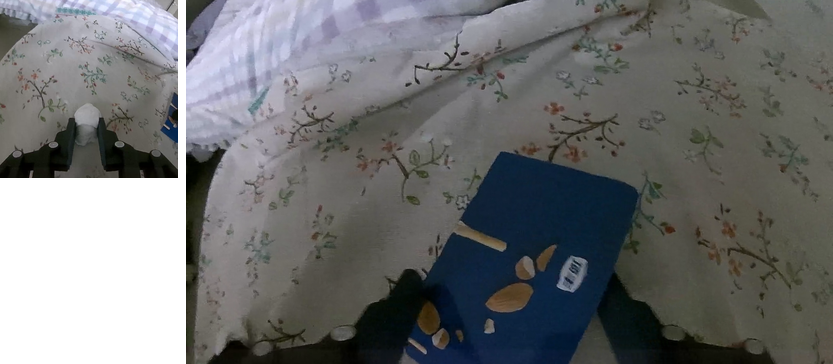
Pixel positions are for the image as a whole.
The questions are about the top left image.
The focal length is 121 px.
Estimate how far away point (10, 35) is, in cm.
58.6
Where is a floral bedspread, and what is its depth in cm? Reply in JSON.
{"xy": [59, 68], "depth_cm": 16.3}
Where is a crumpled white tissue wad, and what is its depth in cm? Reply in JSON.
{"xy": [87, 118], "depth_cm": 11.1}
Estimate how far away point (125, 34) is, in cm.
21.2
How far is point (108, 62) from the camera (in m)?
0.204
